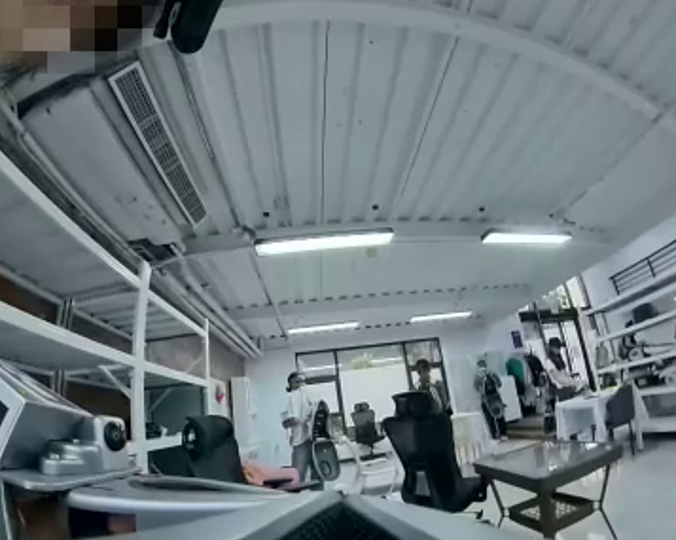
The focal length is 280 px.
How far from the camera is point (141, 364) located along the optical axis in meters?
1.18

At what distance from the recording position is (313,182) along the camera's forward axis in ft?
7.51

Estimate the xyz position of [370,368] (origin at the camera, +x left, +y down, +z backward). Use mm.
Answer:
(-548, 1655, -4614)

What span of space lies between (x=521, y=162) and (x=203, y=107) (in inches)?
94.23

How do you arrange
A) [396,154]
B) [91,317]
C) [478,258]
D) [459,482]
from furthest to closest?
[478,258], [396,154], [91,317], [459,482]

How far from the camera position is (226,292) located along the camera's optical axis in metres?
3.65

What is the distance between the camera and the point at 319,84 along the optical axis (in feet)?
5.28

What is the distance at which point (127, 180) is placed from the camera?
1.52 meters

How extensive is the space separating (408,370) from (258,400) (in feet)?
8.49

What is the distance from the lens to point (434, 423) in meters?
1.37

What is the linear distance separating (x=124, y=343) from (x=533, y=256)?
484.5cm

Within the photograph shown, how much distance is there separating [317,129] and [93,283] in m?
1.58

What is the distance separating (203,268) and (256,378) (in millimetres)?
2218

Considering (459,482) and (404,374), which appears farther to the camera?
(404,374)

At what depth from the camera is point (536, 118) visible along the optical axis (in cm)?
182.2

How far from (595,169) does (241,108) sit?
3.03m

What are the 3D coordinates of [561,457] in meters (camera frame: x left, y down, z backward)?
(-1.132, 0.869, -0.984)

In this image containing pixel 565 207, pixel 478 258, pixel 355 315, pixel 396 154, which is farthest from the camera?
pixel 355 315

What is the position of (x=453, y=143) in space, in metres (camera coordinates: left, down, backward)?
(-0.840, -0.978, -2.061)

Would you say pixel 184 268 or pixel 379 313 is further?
pixel 379 313

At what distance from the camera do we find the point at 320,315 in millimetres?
4357

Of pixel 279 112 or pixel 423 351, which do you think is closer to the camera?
pixel 279 112

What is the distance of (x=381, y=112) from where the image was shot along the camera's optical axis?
1819mm
